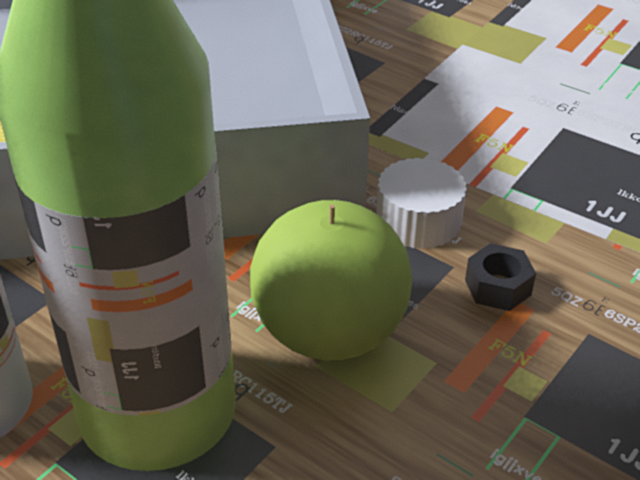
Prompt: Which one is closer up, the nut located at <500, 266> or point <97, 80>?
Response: Point <97, 80> is the nearer one.

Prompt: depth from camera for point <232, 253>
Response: That's 55.0 cm.

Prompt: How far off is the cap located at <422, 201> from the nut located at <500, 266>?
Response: Looks like 5.6 cm.

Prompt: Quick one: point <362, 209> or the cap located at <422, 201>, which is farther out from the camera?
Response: The farther one is the cap located at <422, 201>.

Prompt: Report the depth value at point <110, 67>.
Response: I'd estimate 31.1 cm.

